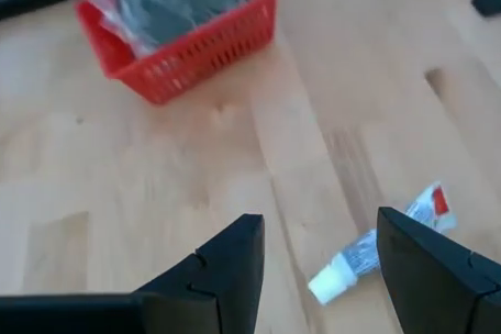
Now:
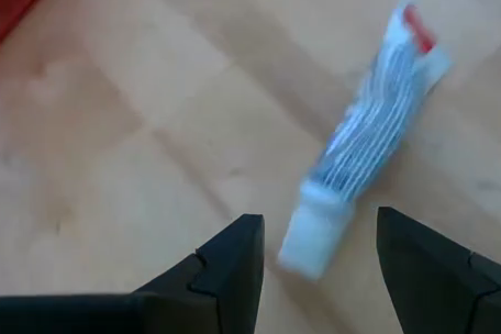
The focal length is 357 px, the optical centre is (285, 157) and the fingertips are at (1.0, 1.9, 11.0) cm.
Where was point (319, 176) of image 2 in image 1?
[347, 254]
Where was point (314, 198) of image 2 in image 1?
[340, 264]
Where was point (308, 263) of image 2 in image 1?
[321, 297]
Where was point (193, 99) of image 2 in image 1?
[299, 169]
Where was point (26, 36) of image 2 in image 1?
[219, 81]
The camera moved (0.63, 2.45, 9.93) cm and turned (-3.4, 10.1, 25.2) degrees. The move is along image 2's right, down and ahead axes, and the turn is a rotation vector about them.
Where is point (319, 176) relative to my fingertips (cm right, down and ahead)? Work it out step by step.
In image 1: (347, 254)
Lens distortion: small
Without the rotation = (347, 254) rotated by (3.4, -10.1, -25.2) degrees = (315, 209)
Disparity in y = 209 − 176 = 33 px
Pixels from centre = 209 − 157 = 52 px
Depth = (focal length × move down − pixels from centre × move ahead) / disparity = (357 × 2.45 − 52 × 9.93) / 33 = (874.65 − 516.36) / 33 = 358.29 / 33 = 10.9 cm
Right of the camera = (x − centre x) × depth / focal length = (319 − 285) × 10.9 / 357 = 1.0 cm
Down from the camera = (y − centre y) × depth / focal length = (176 − 157) × 10.9 / 357 = 0.6 cm
Offset = (right, down, depth) − fingertips = (1.0, 0.6, 10.9) − (1.0, 1.9, 11.0) = (0.0, -1.3, -0.1) cm
If I closed now, would that point be between the fingertips? maybe
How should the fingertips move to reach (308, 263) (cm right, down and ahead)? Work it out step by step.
In image 1: (321, 297)
Lens distortion: small
Without the rotation = (321, 297) rotated by (3.4, -10.1, -25.2) degrees = (310, 258)
Disparity in y = 258 − 263 = -5 px, too small to triangulate
Depth by eye ≈ 11.7 cm
Right of the camera = (x − centre x) × depth / focal length = (308 − 285) × 11.7 / 357 = 0.8 cm
Down from the camera = (y − centre y) × depth / focal length = (263 − 157) × 11.7 / 357 = 3.5 cm
Offset = (right, down, depth) − fingertips = (0.8, 3.5, 11.7) − (1.0, 1.9, 11.0) = (-0.2, 1.6, 0.7) cm
If I closed now, would that point be between the fingertips? maybe
